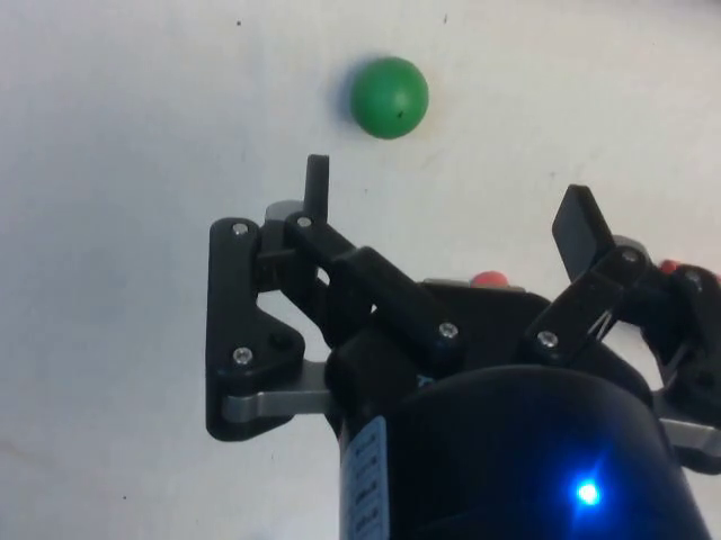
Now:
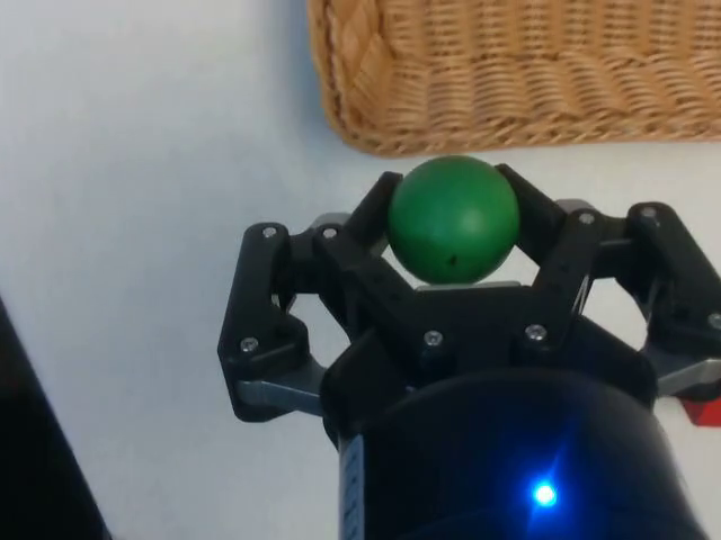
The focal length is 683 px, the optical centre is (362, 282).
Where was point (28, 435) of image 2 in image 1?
out of view
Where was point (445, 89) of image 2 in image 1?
out of view
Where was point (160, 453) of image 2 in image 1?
[54, 295]
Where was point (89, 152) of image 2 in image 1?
out of view
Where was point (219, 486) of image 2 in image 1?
[117, 351]
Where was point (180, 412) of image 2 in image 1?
[95, 244]
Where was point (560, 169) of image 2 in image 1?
[614, 34]
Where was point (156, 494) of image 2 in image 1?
[34, 347]
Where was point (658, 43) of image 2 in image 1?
out of view
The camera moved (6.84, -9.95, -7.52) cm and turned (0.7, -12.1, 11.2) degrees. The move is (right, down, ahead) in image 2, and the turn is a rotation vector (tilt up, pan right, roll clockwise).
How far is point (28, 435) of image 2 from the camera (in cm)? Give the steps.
Same point in image 1: out of view, so can't triangulate
Depth ≈ 56.7 cm
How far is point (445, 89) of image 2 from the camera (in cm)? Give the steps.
Same point in image 1: out of view, so can't triangulate
Depth ≈ 38.3 cm
